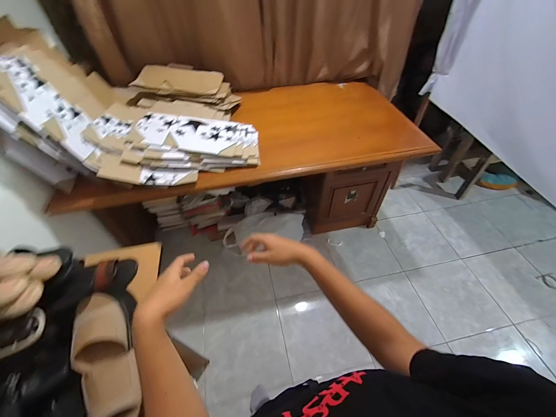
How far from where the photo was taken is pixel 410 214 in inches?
69.25

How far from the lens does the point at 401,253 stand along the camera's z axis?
1517 millimetres

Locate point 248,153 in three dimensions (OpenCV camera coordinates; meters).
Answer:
(-0.122, -0.227, 1.017)

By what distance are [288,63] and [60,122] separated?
3.594 ft

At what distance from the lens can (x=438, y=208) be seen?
1.751 metres

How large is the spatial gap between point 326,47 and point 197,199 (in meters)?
1.130

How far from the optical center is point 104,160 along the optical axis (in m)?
0.881

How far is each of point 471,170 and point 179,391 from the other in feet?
6.651

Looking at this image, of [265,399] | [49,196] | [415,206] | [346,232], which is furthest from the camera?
[415,206]

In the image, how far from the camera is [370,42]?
1.282 metres

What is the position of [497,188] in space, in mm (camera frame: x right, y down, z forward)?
(1516, -139, 1711)

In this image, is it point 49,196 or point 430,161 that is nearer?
point 49,196

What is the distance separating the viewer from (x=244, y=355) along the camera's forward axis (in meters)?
1.219

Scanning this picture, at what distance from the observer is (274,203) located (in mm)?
1765

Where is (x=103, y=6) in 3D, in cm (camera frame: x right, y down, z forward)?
(-75.7, -87.6, 107.4)

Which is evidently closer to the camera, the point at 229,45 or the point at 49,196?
the point at 49,196

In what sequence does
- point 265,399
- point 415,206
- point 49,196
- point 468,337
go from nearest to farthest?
point 49,196 < point 265,399 < point 468,337 < point 415,206

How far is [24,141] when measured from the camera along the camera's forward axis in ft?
2.372

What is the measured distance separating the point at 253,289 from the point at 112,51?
138.4 cm

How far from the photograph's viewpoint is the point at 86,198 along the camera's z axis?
96.0cm

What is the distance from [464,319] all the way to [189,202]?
1.628 m

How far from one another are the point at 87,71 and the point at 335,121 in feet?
4.099

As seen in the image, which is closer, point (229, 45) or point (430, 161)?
point (229, 45)
